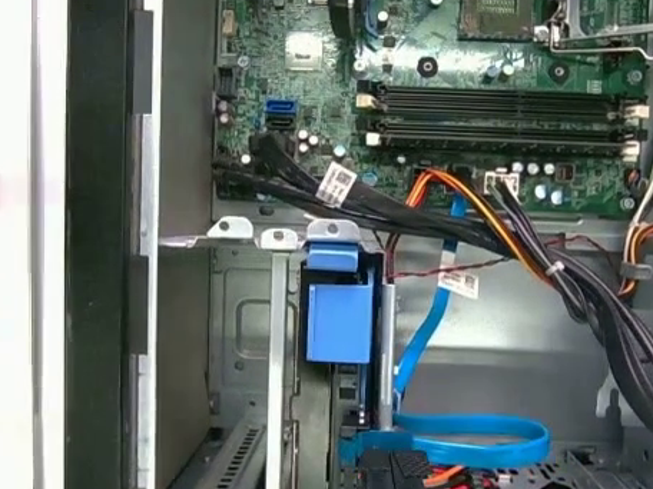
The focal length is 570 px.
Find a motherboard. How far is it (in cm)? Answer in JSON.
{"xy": [384, 32], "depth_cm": 32.4}
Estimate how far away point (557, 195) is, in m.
0.319
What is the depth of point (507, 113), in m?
0.317
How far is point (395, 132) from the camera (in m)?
0.311
